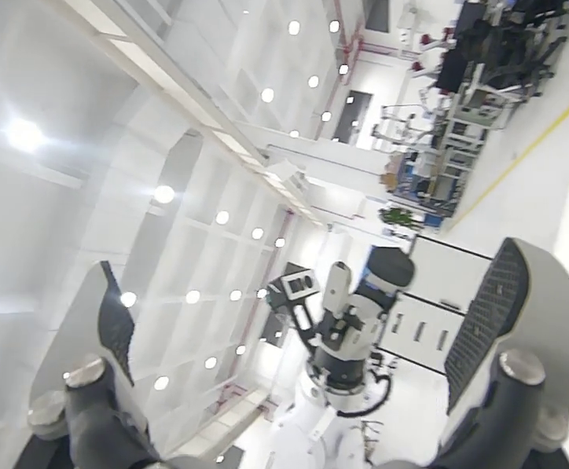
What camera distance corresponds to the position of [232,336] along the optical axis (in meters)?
6.40

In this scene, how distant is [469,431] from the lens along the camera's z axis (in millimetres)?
68

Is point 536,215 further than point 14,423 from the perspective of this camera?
No

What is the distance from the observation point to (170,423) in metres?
5.45

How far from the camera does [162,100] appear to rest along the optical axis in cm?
383.5

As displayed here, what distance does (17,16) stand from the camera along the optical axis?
265.8 cm

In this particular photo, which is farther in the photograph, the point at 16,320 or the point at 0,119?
the point at 16,320

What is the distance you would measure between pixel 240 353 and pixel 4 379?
394.4cm

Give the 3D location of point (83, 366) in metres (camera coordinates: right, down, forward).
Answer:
(-0.045, 0.030, 0.083)

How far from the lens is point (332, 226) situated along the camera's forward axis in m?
6.76

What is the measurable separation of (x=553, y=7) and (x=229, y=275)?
5.16m

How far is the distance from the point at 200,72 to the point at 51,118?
62.13 inches

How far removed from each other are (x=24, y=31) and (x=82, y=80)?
585 millimetres

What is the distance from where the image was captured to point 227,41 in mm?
4177

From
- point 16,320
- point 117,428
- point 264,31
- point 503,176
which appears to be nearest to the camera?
point 117,428

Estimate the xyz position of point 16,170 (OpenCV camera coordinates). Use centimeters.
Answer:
(-217.9, -53.1, 297.1)

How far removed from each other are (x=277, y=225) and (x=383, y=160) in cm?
234.1

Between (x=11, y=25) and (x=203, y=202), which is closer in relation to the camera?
(x=11, y=25)

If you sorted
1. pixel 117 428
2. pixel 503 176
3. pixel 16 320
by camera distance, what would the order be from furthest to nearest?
pixel 503 176, pixel 16 320, pixel 117 428

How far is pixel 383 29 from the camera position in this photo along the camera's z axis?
6541mm

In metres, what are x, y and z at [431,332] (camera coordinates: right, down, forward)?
(0.906, 0.586, 2.279)

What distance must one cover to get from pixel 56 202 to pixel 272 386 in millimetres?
4611

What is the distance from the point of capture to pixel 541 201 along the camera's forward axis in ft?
9.61
